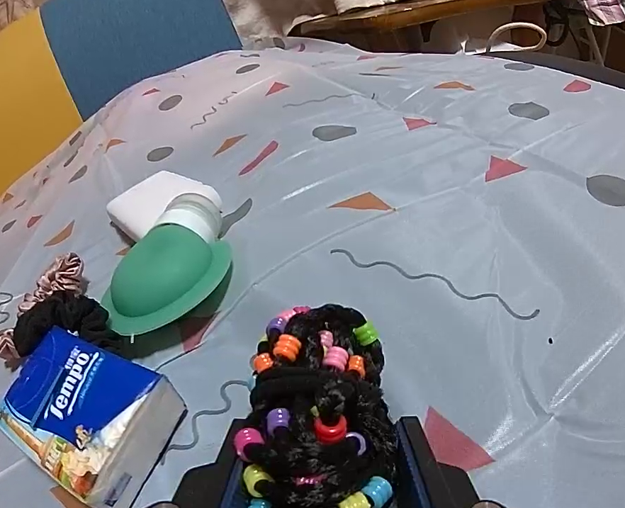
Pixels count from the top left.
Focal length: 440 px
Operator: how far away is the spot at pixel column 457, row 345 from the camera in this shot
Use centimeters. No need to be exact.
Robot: 14
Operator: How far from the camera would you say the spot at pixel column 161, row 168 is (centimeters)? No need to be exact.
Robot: 38
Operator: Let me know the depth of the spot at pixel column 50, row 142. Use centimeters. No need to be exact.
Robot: 80
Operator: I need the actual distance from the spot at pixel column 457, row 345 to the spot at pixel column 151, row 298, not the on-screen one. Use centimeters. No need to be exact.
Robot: 13
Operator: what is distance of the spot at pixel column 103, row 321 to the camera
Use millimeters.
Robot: 178
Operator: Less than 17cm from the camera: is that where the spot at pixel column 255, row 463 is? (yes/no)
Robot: Yes.
